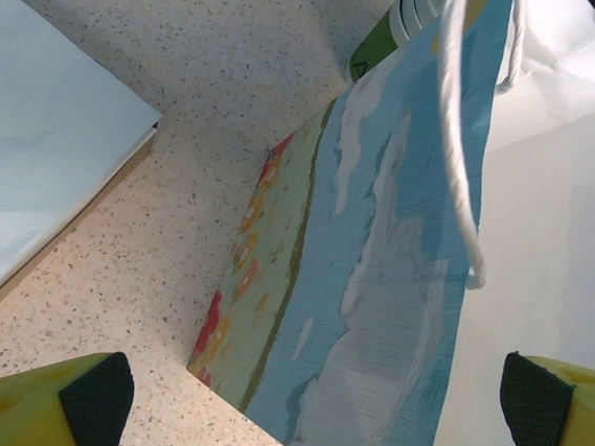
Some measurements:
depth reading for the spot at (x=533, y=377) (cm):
7.8
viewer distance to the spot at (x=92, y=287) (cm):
31.0
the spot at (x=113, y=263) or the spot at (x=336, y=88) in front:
spot at (x=113, y=263)
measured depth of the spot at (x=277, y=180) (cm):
32.4
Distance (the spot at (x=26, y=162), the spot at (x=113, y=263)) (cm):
9.8
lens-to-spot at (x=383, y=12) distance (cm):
48.8
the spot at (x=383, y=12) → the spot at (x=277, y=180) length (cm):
30.1
